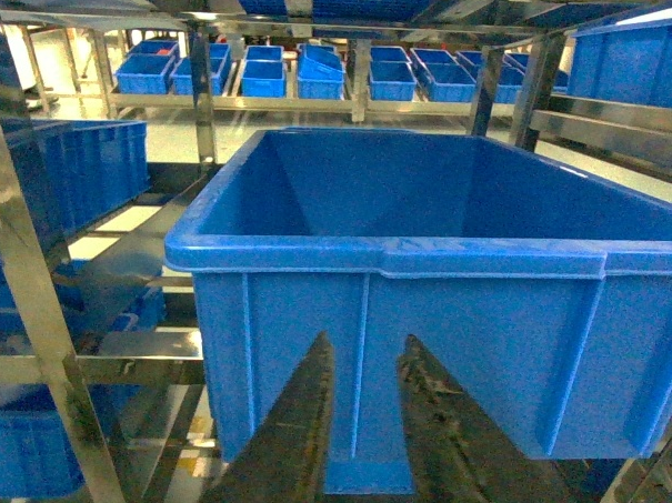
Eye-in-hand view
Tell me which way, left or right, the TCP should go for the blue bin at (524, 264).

Horizontally, the blue bin at (524, 264) is offset from the gripper to the right.

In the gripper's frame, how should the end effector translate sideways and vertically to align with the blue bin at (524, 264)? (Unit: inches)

The in-plane displacement from the gripper axis to the blue bin at (524, 264) amounts to 3.8 inches to the right and 2.2 inches down.

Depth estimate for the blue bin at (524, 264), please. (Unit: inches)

The camera sees the blue bin at (524, 264) at a depth of 9.2 inches.

